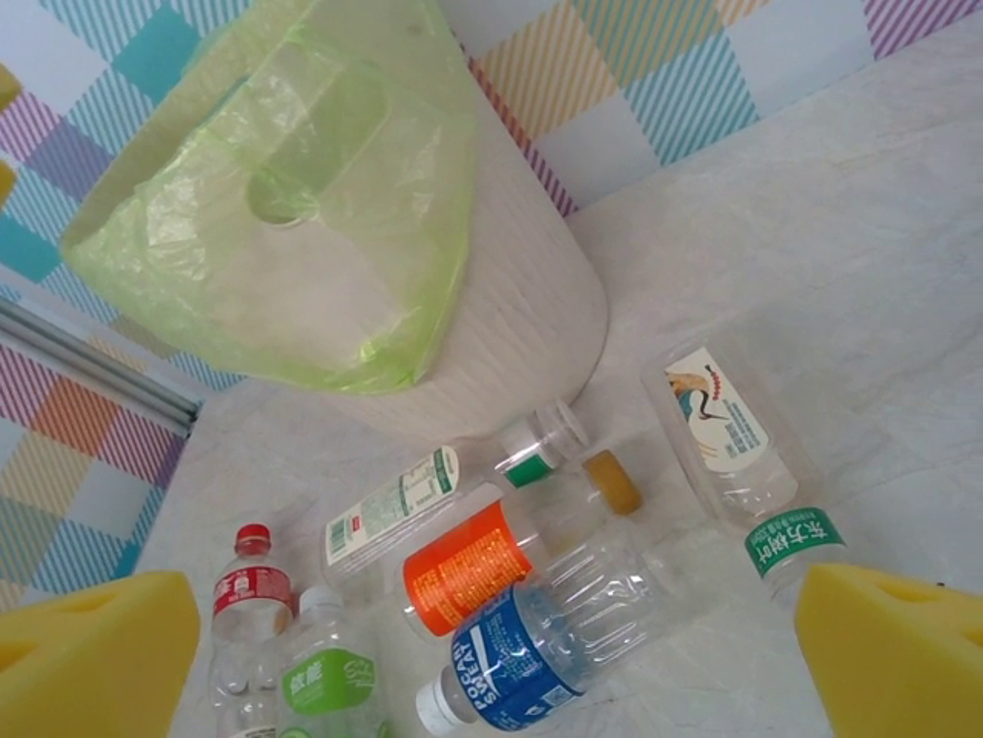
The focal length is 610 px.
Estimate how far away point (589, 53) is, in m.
0.481
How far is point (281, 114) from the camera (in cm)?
25.9
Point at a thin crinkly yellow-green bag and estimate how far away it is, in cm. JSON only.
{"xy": [278, 226], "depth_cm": 28.3}
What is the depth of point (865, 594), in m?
0.078
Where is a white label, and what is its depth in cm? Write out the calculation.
Position in the image: (728, 434)
Edges: (689, 427), (741, 397)
Span in the image = √((741 − 689)² + (427 − 397)²) = 60 px
Physical span ≈ 3.0 cm
Distance = focal length × physical span ÷ span in the image = 610 × 3.0 ÷ 60 = 30.5 cm
